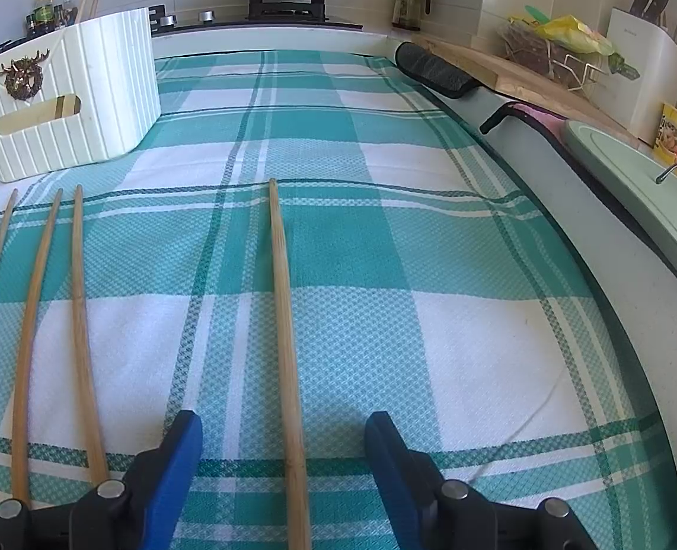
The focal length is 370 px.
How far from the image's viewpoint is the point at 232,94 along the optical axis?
382 millimetres

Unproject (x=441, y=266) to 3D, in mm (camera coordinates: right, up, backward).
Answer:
(55, 5, -188)

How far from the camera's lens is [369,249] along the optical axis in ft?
0.623

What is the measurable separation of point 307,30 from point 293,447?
0.693 meters

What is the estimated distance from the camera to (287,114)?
330 millimetres

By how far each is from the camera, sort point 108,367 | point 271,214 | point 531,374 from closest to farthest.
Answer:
point 108,367 < point 531,374 < point 271,214

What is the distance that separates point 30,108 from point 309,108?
26.5 centimetres

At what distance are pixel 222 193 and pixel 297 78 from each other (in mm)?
322

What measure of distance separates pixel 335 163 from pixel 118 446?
0.738 feet

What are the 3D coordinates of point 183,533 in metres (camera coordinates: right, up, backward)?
(-0.046, -0.079, -0.084)

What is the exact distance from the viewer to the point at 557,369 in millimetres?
147

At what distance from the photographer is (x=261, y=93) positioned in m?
0.388

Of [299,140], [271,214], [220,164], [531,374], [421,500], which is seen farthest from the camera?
[299,140]

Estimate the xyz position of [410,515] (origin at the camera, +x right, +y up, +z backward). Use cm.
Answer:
(1.8, -5.3, -6.8)

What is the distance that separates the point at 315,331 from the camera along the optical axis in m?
0.148

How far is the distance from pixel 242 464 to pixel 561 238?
0.760 feet

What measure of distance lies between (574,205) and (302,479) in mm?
216

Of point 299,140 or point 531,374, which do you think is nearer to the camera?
point 531,374

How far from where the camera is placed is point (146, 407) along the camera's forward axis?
4.45 inches

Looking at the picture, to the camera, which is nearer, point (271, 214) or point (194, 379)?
point (194, 379)

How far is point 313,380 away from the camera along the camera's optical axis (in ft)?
0.431

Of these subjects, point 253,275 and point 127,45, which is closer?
point 253,275

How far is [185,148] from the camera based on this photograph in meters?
0.266
